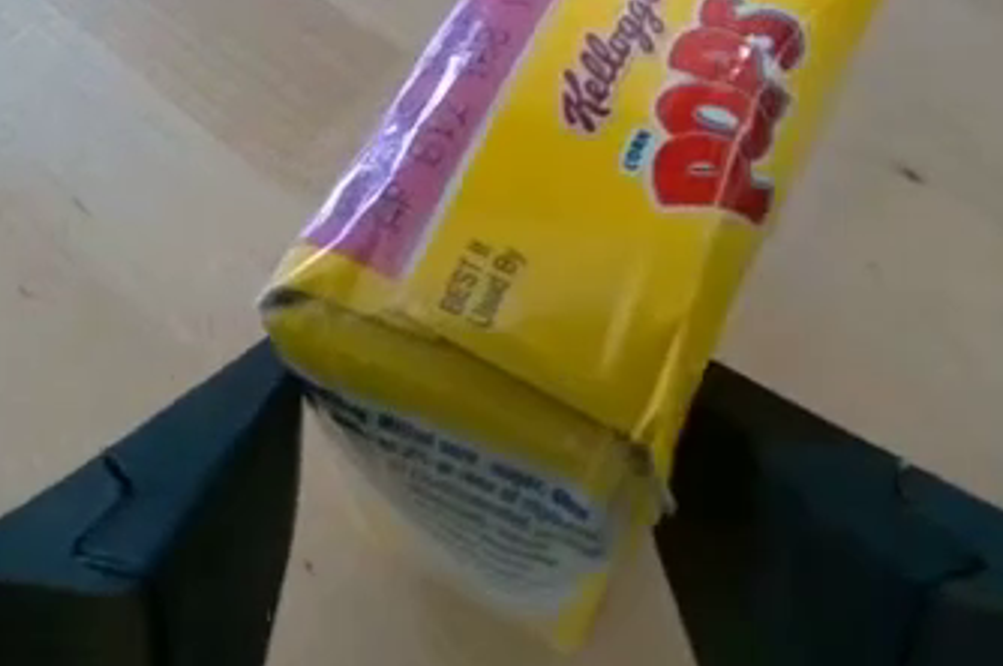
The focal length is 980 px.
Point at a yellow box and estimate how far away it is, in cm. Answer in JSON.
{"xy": [503, 289], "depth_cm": 8.3}
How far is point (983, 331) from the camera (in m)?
0.20
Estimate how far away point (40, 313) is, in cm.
23.1
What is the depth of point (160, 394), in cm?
21.7
